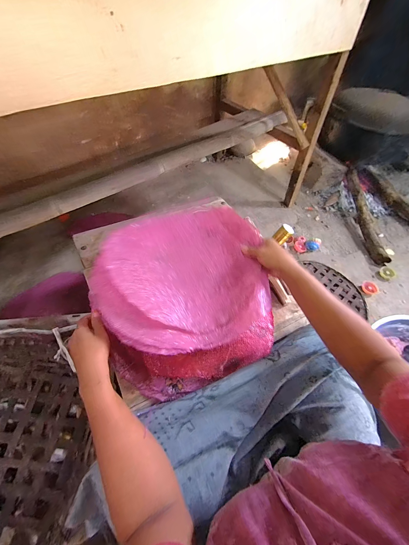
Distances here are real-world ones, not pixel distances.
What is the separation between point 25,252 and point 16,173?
13.98 inches

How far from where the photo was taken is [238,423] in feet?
1.370

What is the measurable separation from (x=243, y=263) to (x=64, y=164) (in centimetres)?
110.7

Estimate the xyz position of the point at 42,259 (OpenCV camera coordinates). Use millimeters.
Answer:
(-751, -60, 1031)

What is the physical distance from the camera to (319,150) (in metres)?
1.334

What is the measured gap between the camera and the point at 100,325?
0.427 metres

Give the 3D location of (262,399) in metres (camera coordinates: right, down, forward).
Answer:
(0.112, 0.247, 0.431)

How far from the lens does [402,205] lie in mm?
1272

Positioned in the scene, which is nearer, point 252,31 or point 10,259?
point 252,31

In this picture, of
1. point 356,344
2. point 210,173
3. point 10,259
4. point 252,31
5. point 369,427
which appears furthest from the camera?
point 210,173

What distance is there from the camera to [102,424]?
336 millimetres

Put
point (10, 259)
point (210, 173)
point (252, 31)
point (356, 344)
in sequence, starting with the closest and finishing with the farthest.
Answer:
1. point (356, 344)
2. point (252, 31)
3. point (10, 259)
4. point (210, 173)

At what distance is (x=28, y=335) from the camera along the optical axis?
20.62 inches

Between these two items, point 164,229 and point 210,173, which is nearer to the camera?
point 164,229

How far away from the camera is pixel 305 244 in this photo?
113.0 cm

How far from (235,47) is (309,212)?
97.0cm

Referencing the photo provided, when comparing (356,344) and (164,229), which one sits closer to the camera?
(356,344)

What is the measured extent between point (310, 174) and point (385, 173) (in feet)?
1.550

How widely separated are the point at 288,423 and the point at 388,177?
1.607 m

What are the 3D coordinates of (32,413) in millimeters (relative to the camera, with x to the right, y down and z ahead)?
(-403, 332, 522)

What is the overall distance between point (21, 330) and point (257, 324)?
573 mm

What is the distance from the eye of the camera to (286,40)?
0.607 metres

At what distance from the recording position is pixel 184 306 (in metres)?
0.441
